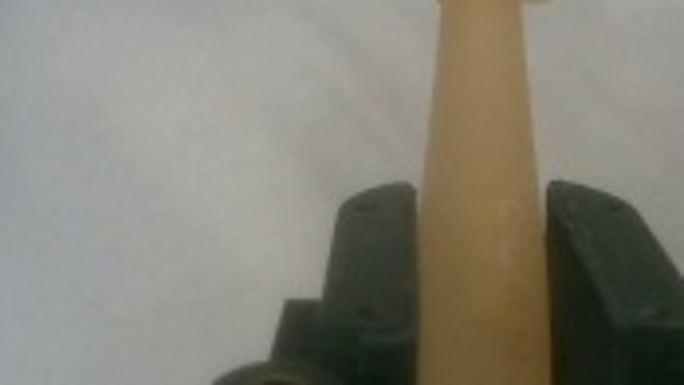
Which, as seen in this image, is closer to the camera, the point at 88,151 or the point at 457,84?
the point at 457,84

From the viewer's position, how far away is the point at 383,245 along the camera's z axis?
0.081 meters

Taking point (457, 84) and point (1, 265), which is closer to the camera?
point (457, 84)

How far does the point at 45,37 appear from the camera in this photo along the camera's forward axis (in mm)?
210

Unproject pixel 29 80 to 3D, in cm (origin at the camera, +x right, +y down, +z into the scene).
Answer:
(-7.2, -2.6, 20.5)

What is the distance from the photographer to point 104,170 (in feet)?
0.622

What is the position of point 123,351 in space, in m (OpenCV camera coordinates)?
(-0.042, 0.031, 0.169)

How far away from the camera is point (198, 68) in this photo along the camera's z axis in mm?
197

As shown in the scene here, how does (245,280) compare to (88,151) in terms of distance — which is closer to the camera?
(245,280)

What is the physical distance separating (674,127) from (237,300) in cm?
9.4

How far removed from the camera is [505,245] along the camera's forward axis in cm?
8.5

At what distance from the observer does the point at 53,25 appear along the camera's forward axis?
0.211 metres

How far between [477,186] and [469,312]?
1.3 cm

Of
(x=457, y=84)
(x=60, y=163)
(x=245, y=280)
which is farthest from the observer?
(x=60, y=163)

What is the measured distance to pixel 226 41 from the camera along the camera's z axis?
199 millimetres

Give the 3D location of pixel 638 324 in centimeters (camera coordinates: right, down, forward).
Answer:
(2.4, 1.0, 6.6)

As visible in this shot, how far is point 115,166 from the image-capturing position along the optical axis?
0.621 feet

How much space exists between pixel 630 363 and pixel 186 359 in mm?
114

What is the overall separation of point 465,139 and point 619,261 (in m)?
0.021

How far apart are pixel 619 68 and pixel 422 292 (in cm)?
11.1

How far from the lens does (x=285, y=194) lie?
7.02 inches

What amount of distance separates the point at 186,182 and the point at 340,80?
0.130 feet

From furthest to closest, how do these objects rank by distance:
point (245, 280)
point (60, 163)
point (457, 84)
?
1. point (60, 163)
2. point (245, 280)
3. point (457, 84)
